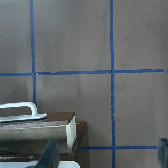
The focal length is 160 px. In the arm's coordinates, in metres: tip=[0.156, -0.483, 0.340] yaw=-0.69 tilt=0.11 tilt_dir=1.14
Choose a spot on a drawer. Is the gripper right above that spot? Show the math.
Drawer: pixel (27, 135)
Spot straight below the gripper: (103, 103)
Gap right in the picture ≈ -0.183 m
Gap up in the picture ≈ -0.058 m
Picture right, in the arm's axes = (cos(yaw), sin(yaw)) = (cos(-0.69), sin(-0.69)) = (0.771, -0.637)
Picture up, in the arm's axes = (-sin(yaw), cos(yaw)) = (0.637, 0.771)
Move = gap right × picture right + gap up × picture up = -0.183 × (0.771, -0.637) + (-0.058) × (0.637, 0.771) = (-0.178, 0.072) m
New position = tip + move = (0.156, -0.483) + (-0.178, 0.072) = (-0.022, -0.411) m
Distance to move = √((-0.178)² + 0.072²) = 0.192 m
Lined up (within 0.02 m)? 0.192 ≥ 0.02, so no
